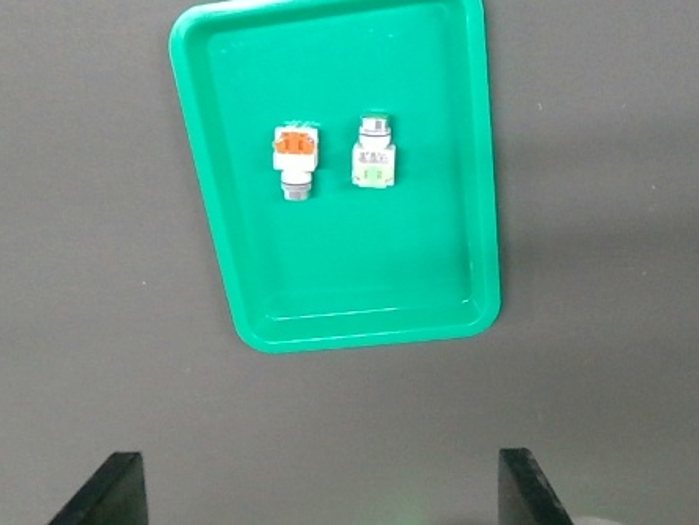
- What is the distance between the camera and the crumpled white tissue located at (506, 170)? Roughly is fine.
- not visible
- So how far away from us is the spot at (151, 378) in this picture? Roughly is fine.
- 0.68 m
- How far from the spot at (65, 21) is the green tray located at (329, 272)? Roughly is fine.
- 0.33 m
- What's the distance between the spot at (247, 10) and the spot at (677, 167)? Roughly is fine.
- 0.40 m
